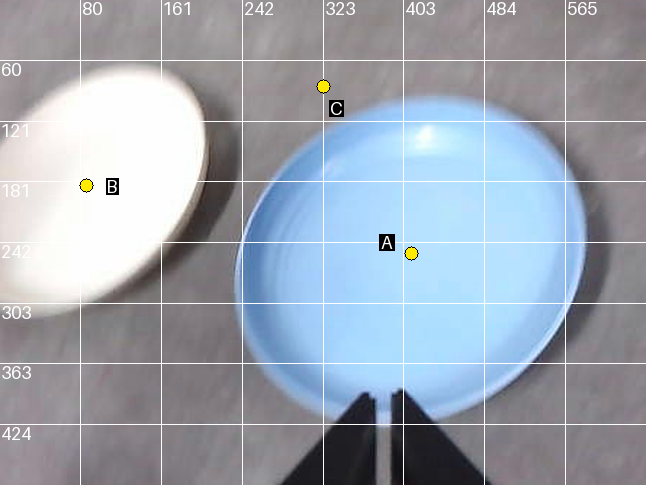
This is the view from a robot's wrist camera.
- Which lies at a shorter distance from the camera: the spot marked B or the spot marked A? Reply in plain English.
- Of the spot marked B and the spot marked A, nearest the camera position is the spot marked A.
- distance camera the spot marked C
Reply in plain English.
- The spot marked C appears at a camera distance of 47.1 cm.
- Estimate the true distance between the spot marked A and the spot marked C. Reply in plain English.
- A straight line from the spot marked A to the spot marked C would be 15.7 cm long.
